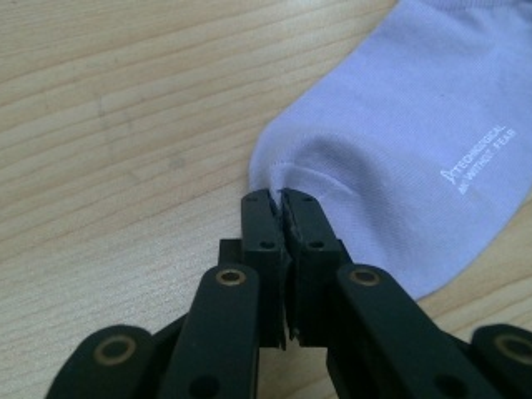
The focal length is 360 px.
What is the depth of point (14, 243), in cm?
11.5
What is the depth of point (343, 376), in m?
0.07
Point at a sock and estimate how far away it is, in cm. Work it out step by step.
Pixel: (419, 138)
Edges: (352, 55), (526, 190)
Size in the image = sqrt((526 - 352)**2 + (190 - 55)**2) = 220 px
Real size ~ 8.2 cm
Depth = focal length * real size / size in the image = 360 * 8.2 / 220 = 13.4 cm
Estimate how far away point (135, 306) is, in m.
0.11
